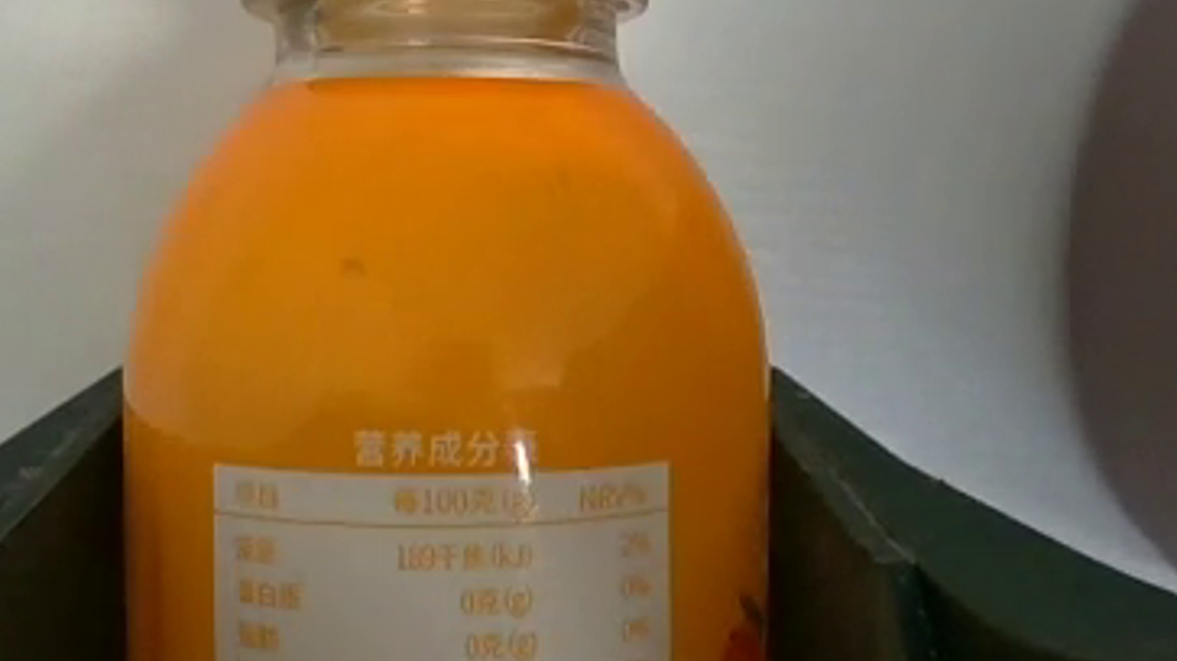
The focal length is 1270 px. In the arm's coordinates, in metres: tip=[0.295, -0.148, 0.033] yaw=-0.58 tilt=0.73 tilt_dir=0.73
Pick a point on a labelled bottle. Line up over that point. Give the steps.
Labelled bottle: pixel (445, 377)
Where the gripper would land: (454, 392)
Error right in the image ≈ -0.009 m
Error up in the image ≈ 0.016 m
Image right, in the arm's axes = (cos(yaw), sin(yaw)) = (cos(-0.58), sin(-0.58)) = (0.836, -0.548)
Image up, in the arm's axes = (-sin(yaw), cos(yaw)) = (0.548, 0.836)
Move = error right × image right + error up × image up = -0.009 × (0.836, -0.548) + 0.016 × (0.548, 0.836) = (0.001, 0.018) m
Goal = tip + move = (0.295, -0.148) + (0.001, 0.018) = (0.296, -0.130) m
Distance to move = √(0.001² + 0.018²) = 0.018 m
Lined up before moving (within 0.02 m)? 0.018 < 0.02, so yes
